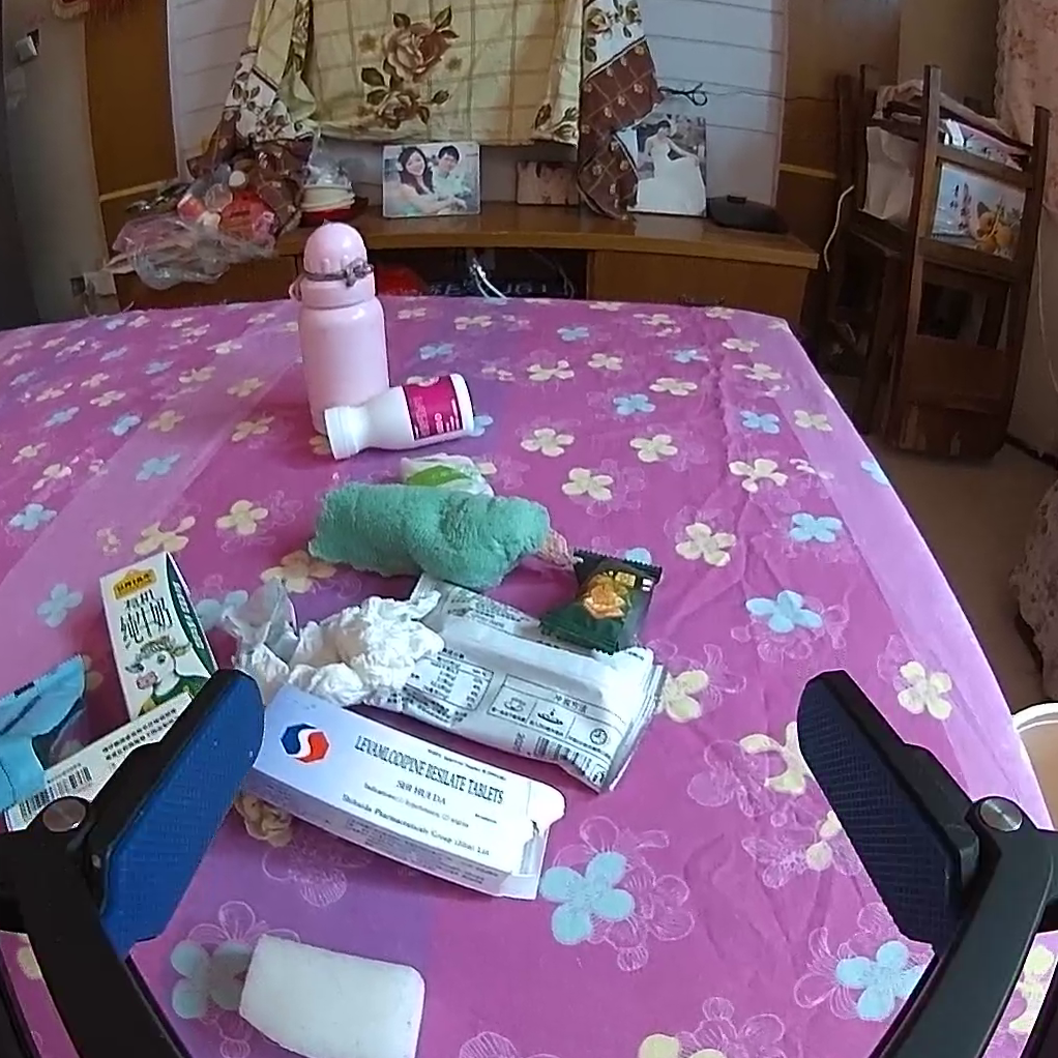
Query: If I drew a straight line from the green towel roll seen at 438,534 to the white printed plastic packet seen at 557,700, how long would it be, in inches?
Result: 4.3 in
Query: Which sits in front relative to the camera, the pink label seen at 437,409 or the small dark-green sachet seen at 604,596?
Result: the small dark-green sachet
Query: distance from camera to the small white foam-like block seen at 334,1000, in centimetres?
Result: 15.3 cm
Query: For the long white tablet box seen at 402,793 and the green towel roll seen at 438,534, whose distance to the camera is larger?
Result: the green towel roll
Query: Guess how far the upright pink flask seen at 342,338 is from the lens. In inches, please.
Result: 18.0 in
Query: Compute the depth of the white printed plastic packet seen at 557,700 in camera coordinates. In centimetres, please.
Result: 27.7 cm
